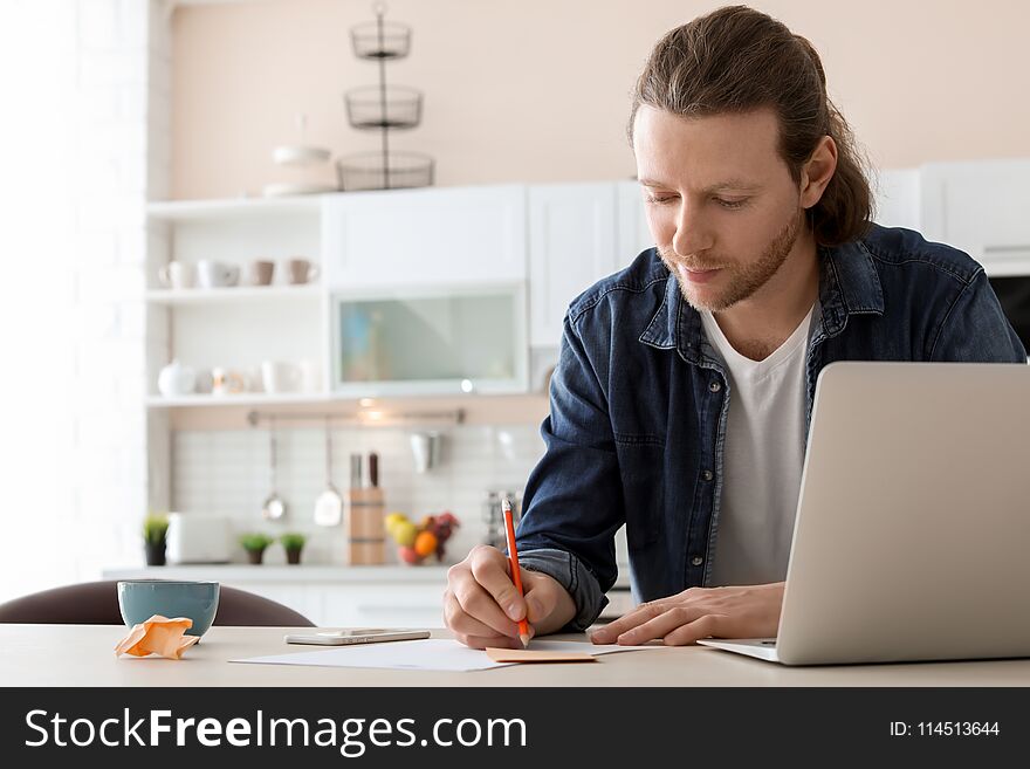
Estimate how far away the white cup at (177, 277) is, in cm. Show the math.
Edges: (157, 275), (193, 275)
True size ≈ 12.6 cm
Size in the image = 193 - 157 = 36 px
Focal length ≈ 1300 px
Distance = focal length × true size / size in the image = 1300 × 12.6 / 36 = 455.0 cm
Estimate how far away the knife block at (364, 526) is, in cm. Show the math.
Edges: (366, 486), (367, 565)
True size ≈ 26.8 cm
Size in the image = √((367 - 366)² + (565 - 486)²) = 79 px
Distance = focal length × true size / size in the image = 1300 × 26.8 / 79 = 441.0 cm
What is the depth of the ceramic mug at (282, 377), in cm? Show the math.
Edges: (262, 377), (303, 377)
True size ≈ 14.1 cm
Size in the image = 303 - 262 = 41 px
Distance = focal length × true size / size in the image = 1300 × 14.1 / 41 = 447.1 cm
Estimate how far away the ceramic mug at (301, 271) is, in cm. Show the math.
Edges: (286, 271), (317, 271)
True size ≈ 10.6 cm
Size in the image = 317 - 286 = 31 px
Distance = focal length × true size / size in the image = 1300 × 10.6 / 31 = 444.5 cm
